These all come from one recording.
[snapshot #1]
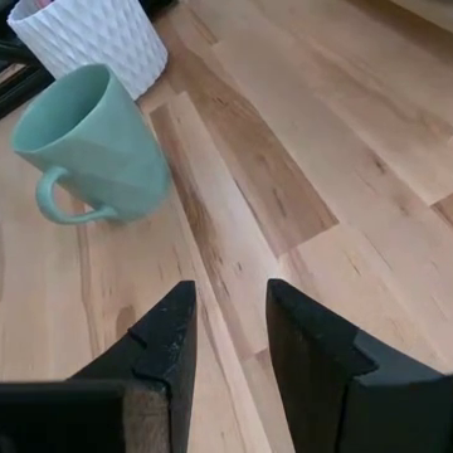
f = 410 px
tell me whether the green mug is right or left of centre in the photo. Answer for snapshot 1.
Left

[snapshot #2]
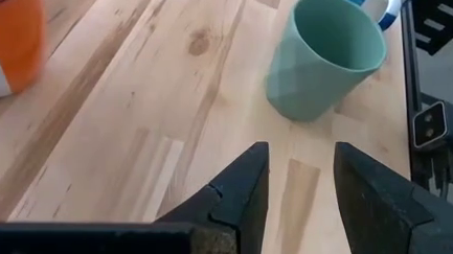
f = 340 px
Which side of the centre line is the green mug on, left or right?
Right

